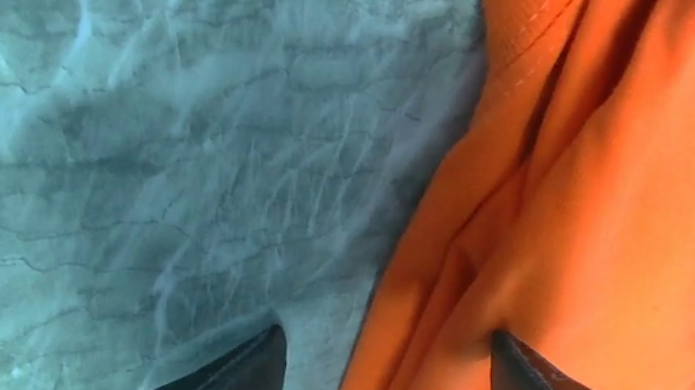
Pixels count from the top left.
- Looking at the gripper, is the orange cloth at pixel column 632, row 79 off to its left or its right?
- right
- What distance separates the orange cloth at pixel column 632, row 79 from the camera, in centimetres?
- 12.6 centimetres
